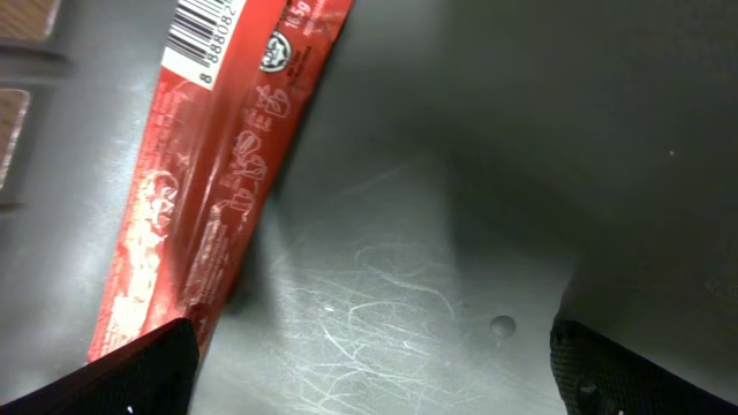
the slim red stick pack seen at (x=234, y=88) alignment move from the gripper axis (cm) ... 2.9 to the left and 6.0 up
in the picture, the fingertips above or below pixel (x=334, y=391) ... above
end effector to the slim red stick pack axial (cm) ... 1.4
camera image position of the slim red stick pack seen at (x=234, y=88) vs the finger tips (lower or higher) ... higher
